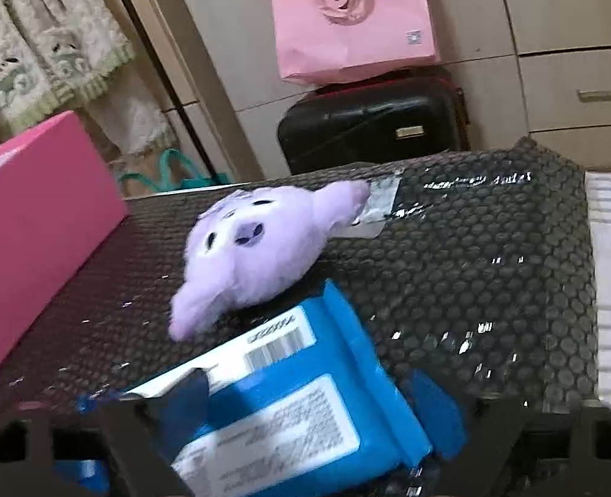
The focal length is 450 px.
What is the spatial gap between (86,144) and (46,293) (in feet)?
0.421

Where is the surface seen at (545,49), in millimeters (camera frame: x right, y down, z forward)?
(502, -426, 800)

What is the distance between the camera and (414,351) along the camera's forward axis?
6.59 inches

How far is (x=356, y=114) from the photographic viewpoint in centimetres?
80.8

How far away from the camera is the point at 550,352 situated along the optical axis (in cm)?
14.4

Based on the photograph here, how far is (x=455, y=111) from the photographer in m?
0.784

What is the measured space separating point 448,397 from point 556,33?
95.7cm

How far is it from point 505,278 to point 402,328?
48 millimetres

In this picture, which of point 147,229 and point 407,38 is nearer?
point 147,229

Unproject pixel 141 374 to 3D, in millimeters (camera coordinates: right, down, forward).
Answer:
(-84, 63, 216)

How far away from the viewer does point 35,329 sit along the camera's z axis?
29.4 cm

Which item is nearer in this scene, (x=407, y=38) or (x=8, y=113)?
(x=407, y=38)

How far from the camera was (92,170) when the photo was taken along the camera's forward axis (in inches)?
13.99

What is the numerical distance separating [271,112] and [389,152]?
39.6 cm

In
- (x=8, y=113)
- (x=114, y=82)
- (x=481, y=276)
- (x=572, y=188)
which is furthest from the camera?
(x=114, y=82)

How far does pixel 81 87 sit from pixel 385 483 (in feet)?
3.967

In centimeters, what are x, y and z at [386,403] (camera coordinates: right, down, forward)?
(2.5, 4.8, 13.4)

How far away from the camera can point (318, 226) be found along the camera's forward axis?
8.01 inches

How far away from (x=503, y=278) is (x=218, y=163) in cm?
126.6

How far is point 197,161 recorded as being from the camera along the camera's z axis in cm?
140.2

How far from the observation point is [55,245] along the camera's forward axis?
324 mm

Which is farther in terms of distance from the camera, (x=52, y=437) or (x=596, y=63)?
(x=596, y=63)

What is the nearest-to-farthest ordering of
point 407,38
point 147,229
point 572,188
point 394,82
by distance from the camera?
point 572,188, point 147,229, point 407,38, point 394,82
